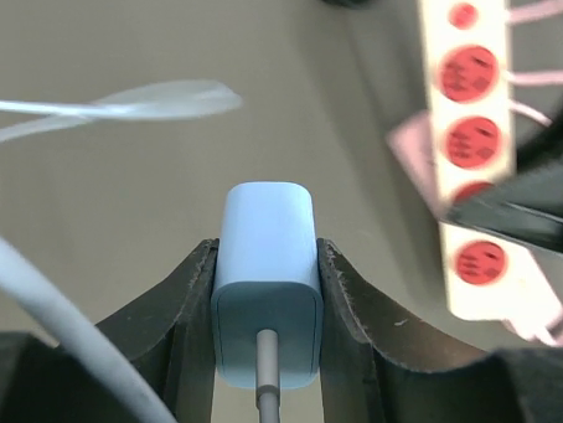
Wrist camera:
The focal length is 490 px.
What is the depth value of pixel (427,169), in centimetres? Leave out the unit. 38.4
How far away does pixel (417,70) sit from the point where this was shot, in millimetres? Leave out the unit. 422
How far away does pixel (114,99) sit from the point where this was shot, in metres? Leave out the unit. 0.332
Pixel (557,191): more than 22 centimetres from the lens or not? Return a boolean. True
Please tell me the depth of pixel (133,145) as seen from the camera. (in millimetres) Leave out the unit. 333
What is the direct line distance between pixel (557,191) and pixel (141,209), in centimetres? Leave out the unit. 27.0
